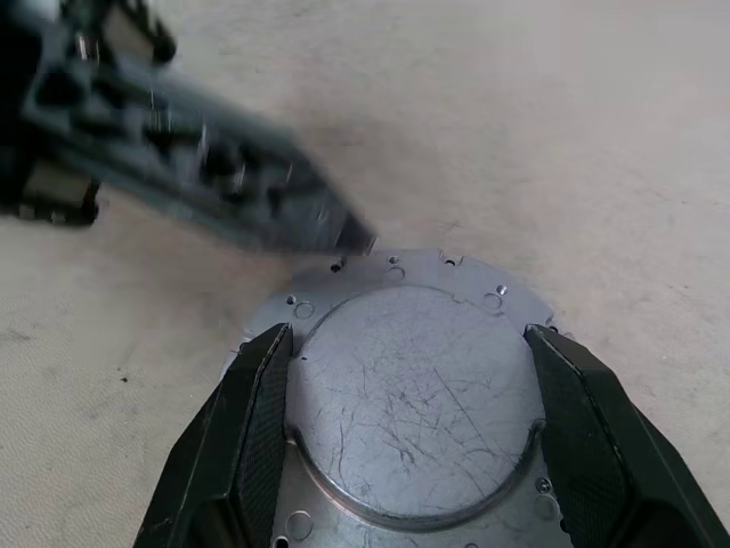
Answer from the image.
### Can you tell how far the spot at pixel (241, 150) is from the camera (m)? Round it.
0.10 m.

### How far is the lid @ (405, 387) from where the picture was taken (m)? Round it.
0.10 m.

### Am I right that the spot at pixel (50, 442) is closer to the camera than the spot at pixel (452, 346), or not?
Nope.

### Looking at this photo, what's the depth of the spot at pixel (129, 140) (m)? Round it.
0.10 m.

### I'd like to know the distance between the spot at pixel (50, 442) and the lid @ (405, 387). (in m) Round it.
0.11 m.

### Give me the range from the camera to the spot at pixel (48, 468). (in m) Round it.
0.12 m.

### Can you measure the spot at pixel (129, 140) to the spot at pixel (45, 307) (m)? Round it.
0.09 m.

